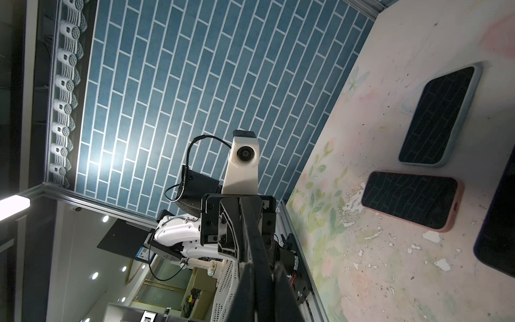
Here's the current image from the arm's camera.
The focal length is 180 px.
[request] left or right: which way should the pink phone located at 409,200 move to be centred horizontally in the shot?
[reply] Left.
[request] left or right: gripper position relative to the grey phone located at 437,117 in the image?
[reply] Left.
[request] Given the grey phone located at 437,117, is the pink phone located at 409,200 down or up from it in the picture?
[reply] Down.
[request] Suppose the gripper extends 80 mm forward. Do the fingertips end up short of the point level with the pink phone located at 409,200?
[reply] Yes.
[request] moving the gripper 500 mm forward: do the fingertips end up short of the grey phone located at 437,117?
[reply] No.
